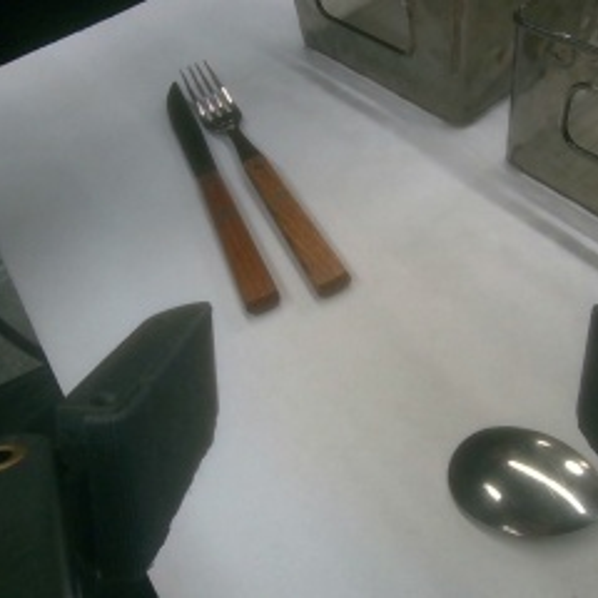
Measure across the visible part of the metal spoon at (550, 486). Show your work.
Physical size ≈ 3.3 cm
Edges: (550, 437), (550, 534)
Size in the image = 534 - 437 = 97 px
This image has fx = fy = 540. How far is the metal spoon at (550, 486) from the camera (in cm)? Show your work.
Depth = focal length * physical size / size in the image = 540 * 3.3 / 97 = 18.4 cm
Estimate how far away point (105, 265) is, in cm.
27.7
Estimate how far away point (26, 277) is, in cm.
28.1
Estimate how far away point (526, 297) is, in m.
0.230
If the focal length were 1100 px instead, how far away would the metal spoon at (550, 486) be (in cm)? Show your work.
Depth = focal length * physical size / size in the image = 1100 * 3.3 / 97 = 37.4 cm
